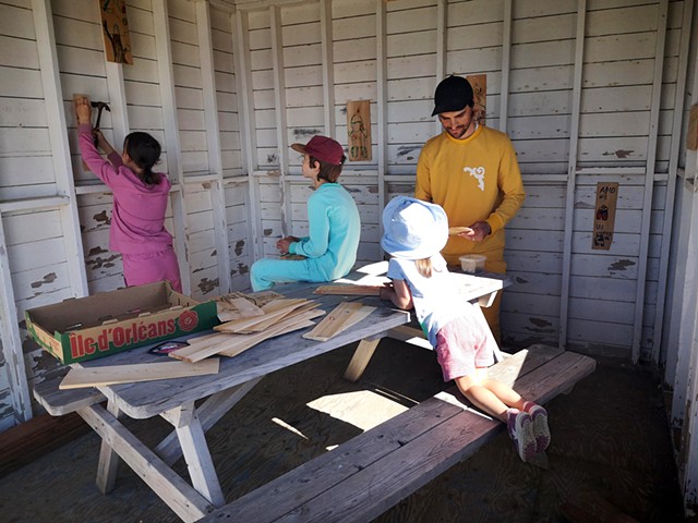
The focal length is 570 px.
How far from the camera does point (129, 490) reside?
308 centimetres

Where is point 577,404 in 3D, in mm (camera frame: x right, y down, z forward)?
(1541, 967, 3850)

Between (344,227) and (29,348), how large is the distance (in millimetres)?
2170

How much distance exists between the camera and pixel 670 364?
374cm

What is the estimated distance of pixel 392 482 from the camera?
2.08 meters

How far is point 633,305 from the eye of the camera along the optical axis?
441 cm

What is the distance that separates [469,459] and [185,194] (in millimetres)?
3154

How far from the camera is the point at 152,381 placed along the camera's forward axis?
2.10 metres

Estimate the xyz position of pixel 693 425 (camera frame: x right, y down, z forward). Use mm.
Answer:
(1524, 727, 2527)

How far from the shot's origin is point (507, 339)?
4883 mm

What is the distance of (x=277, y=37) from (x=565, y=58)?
2554 mm

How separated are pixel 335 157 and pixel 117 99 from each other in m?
1.81

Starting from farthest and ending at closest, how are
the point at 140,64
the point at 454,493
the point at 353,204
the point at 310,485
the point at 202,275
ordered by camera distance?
1. the point at 202,275
2. the point at 140,64
3. the point at 353,204
4. the point at 454,493
5. the point at 310,485

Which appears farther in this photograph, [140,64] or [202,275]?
[202,275]

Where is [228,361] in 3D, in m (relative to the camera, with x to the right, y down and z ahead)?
(-0.48, 0.40, 2.29)

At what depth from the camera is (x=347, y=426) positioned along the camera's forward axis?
11.9ft

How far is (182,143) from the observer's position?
4.86m

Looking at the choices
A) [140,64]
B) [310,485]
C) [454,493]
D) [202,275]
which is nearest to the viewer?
[310,485]

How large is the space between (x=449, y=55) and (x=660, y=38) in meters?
1.52

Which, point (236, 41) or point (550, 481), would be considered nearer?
point (550, 481)

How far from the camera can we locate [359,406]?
3.89 meters

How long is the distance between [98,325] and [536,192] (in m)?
3.46

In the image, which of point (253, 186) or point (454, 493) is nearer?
point (454, 493)
